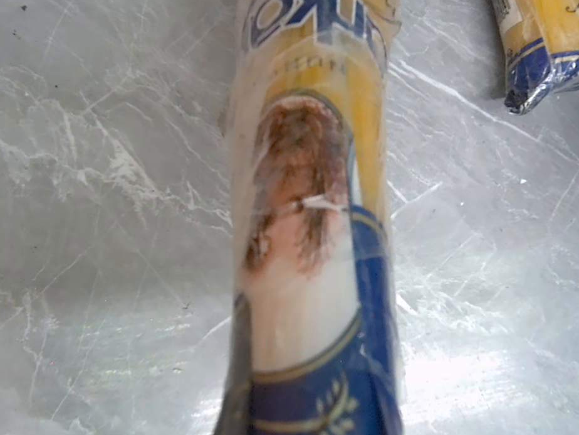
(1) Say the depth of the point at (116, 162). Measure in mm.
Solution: Roughly 199 mm
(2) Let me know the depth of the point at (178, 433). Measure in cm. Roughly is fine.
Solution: Roughly 20 cm
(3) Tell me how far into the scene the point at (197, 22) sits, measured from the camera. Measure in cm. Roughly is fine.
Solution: Roughly 20 cm
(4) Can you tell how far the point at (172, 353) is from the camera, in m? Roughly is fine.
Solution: Roughly 0.20 m
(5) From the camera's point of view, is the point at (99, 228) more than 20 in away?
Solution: No
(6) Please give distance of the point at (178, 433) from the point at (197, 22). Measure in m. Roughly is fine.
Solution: Roughly 0.18 m
